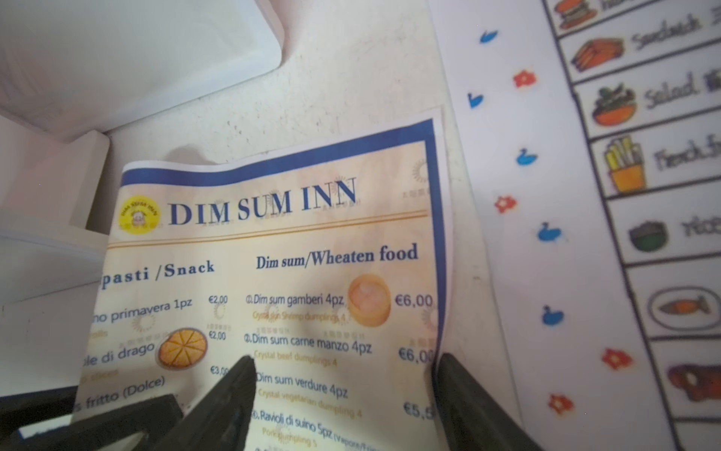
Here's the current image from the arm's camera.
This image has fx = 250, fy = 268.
In camera coordinates, the surface at (432, 216) has a depth of 4.0 inches.
The camera sees the surface at (332, 304) at a depth of 4.4 inches.
The real-world distance between the surface at (508, 395) and the surface at (319, 304) is approximately 3.1 inches.
The depth of the surface at (331, 137) is 4.8 inches.
The distance between the lens and the surface at (508, 395) is 3.6 inches.
Straight-line distance, the surface at (332, 304) to the surface at (447, 344): 1.9 inches.
